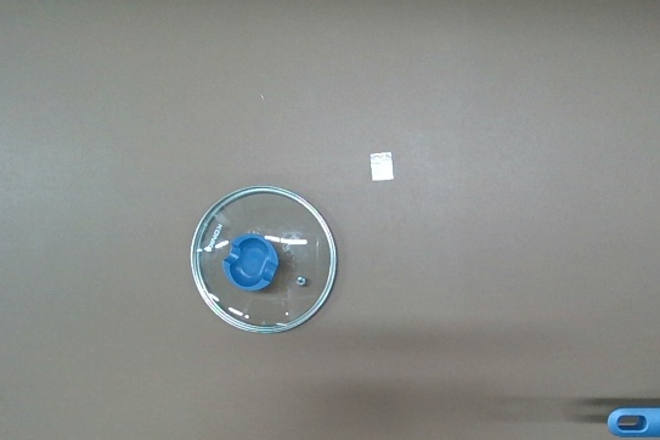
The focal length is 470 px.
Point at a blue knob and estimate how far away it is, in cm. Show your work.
Location: (252, 263)
Endpoints: (239, 287), (264, 237)
Apparent size = sqrt((264 - 239)^2 + (287 - 237)^2) = 56 px
True size ≈ 6.1 cm
Depth = focal length * true size / apparent size = 470 * 6.1 / 56 = 51.2 cm
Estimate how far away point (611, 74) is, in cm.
51.5
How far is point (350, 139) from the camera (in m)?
0.54
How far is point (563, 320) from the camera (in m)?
0.54
